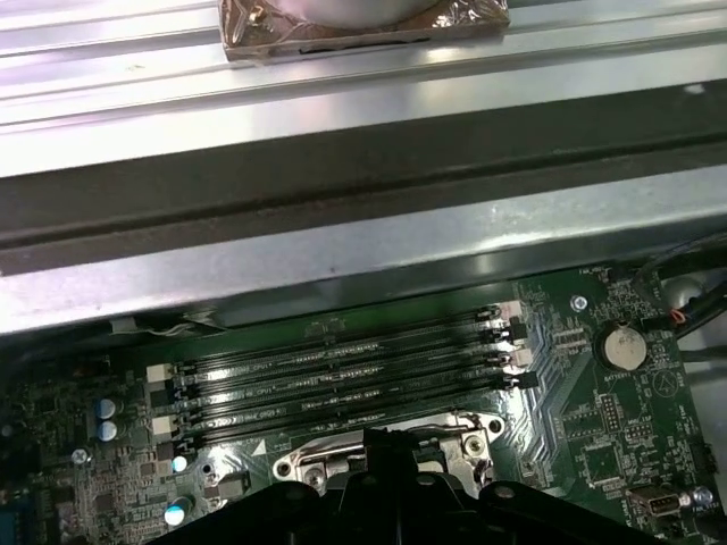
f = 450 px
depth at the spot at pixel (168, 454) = 17.9 cm
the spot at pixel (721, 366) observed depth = 23.0 cm
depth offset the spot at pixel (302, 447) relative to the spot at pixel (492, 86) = -6.3 cm
